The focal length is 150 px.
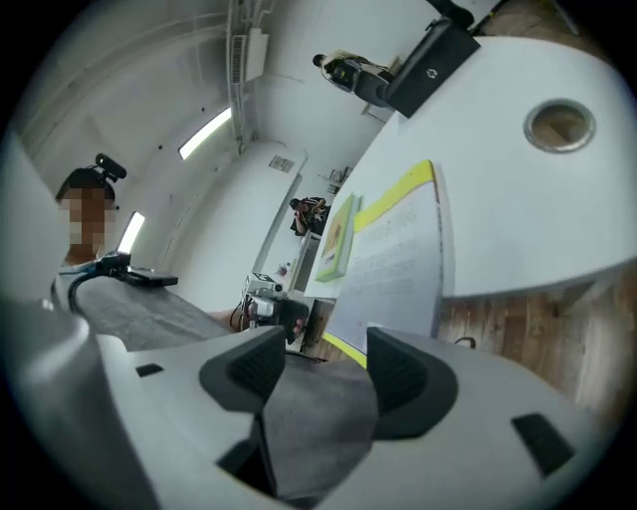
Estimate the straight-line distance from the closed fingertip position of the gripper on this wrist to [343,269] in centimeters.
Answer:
23.7

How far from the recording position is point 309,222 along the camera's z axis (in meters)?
2.393

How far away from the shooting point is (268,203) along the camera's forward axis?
3110 millimetres

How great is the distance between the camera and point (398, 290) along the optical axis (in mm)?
160

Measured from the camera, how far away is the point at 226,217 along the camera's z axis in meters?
2.740

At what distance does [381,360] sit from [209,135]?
3.821 meters

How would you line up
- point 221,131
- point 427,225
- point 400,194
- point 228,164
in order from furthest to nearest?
1. point 228,164
2. point 221,131
3. point 400,194
4. point 427,225

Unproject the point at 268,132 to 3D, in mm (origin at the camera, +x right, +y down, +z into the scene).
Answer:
(-1512, -3198, 3201)

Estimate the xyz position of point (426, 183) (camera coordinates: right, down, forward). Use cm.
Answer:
(13.1, -9.1, 16.3)

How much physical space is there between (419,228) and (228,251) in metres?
3.196

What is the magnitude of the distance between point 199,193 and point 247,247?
147.3cm

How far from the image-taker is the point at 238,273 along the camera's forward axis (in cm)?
264.0

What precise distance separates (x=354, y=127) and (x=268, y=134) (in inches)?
90.33

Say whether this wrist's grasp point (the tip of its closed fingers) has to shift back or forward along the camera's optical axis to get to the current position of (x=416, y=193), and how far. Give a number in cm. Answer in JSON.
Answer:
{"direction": "forward", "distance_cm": 7.2}

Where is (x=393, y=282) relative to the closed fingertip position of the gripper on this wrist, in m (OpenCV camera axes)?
(0.090, -0.018, 0.066)

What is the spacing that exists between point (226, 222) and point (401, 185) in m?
3.345

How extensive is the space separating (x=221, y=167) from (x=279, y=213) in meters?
1.685

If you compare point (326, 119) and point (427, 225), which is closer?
point (427, 225)

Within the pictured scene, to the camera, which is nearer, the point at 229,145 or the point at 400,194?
the point at 400,194

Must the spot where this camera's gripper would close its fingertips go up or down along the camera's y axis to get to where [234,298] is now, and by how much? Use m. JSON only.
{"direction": "down", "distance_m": 0.792}

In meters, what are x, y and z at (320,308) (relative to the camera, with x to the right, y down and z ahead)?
(-0.081, 1.027, 2.721)

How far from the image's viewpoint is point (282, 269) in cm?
249.0

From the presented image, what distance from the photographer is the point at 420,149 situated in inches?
8.07

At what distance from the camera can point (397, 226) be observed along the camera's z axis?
202 mm

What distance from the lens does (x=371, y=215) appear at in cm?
29.2

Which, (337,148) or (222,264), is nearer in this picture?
(222,264)

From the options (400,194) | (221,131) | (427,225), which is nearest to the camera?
(427,225)
